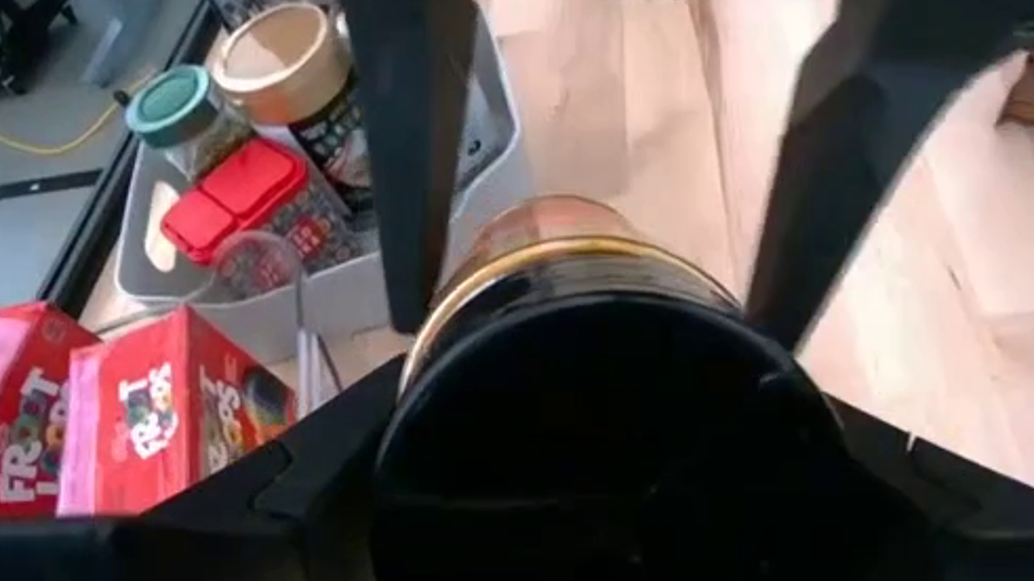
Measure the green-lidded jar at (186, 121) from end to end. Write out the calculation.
Physical size ≈ 5.0 cm
Edge pixels: (152, 81), (218, 160)
Size in pixels = √((218 − 152)² + (160 − 81)²) = 103 px
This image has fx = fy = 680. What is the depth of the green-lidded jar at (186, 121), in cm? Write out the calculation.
Distance from the camera = focal length × physical size ÷ size in pixels = 680 × 5.0 ÷ 103 = 33.0 cm
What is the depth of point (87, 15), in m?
2.87
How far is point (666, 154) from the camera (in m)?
0.36
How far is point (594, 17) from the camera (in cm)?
44.3
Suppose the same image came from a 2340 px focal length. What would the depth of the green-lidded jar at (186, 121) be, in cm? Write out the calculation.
Distance from the camera = focal length × physical size ÷ size in pixels = 2340 × 5.0 ÷ 103 = 113.6 cm
